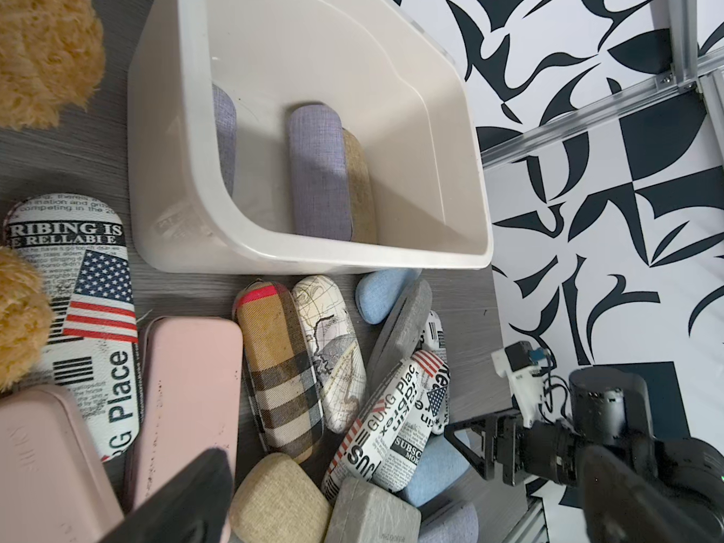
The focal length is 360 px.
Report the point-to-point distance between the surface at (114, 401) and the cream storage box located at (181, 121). About 17.4 cm.
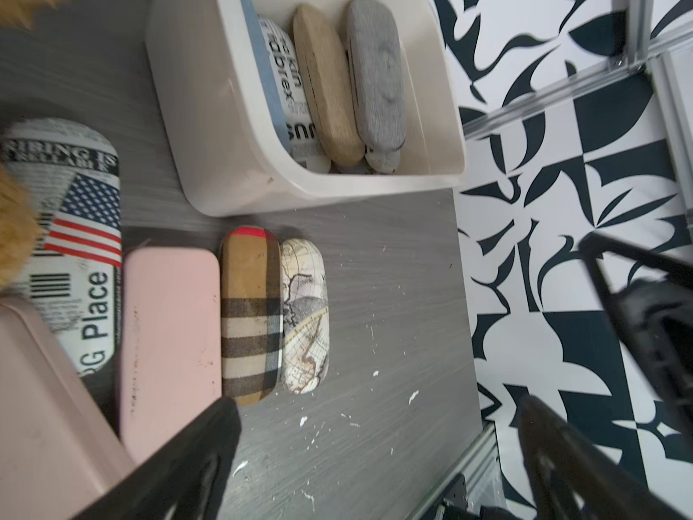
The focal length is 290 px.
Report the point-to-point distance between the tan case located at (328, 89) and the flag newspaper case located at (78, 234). About 22.3 cm.
